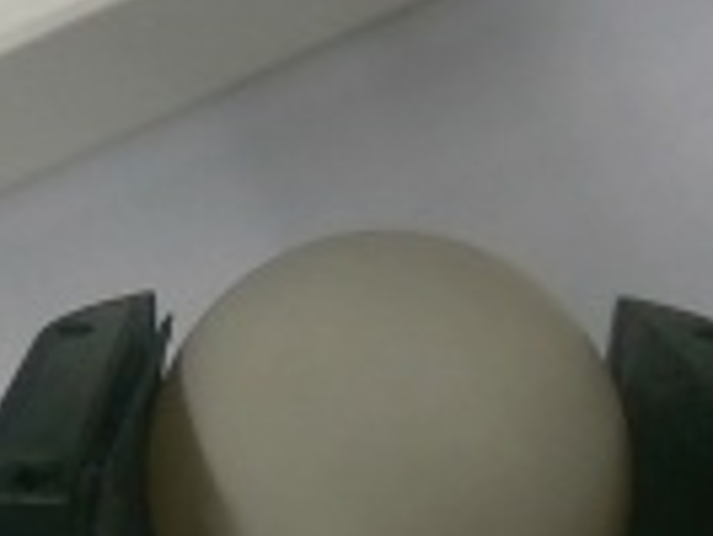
[request] Can you measure the spot at pixel x=286, y=506 to the cream-white ball located at x=394, y=469?
[reply] Approx. 0.4in.
[request] Can you measure the spot at pixel x=576, y=436 to the spot at pixel x=83, y=168?
[reply] Approx. 8.6in.
[request] Can you measure the spot at pixel x=560, y=286 to the spot at pixel x=56, y=404?
[reply] Approx. 9.1in.
[request] Can you measure the spot at pixel x=2, y=254 to the spot at pixel x=603, y=404?
[reply] Approx. 8.5in.
